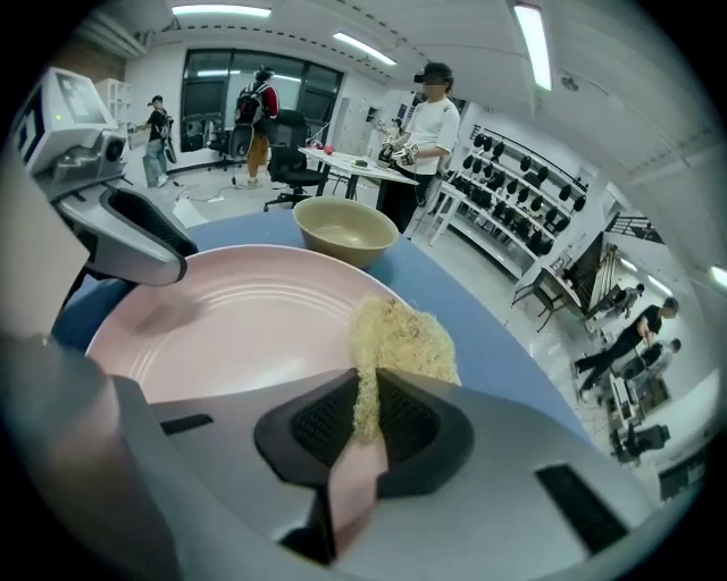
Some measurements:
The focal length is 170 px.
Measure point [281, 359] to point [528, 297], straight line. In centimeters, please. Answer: 332 centimeters
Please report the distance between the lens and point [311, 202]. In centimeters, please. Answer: 18 centimeters
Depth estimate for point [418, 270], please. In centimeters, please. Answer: 24 centimeters
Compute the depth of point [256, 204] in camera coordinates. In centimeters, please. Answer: 171 centimeters
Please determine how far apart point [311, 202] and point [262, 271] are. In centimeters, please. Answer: 10 centimeters
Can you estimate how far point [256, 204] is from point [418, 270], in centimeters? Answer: 224 centimeters
